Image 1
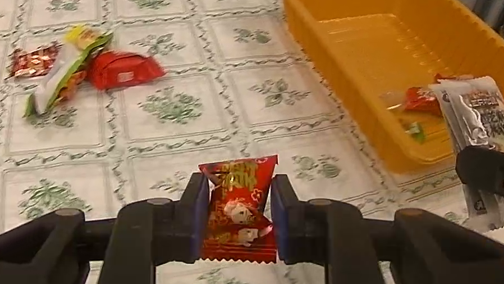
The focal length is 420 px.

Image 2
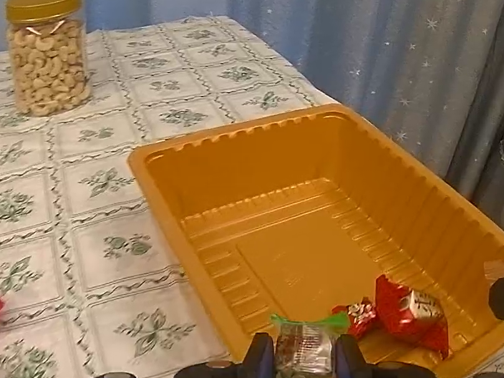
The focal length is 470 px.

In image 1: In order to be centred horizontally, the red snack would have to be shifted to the right.
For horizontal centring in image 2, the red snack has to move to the left.
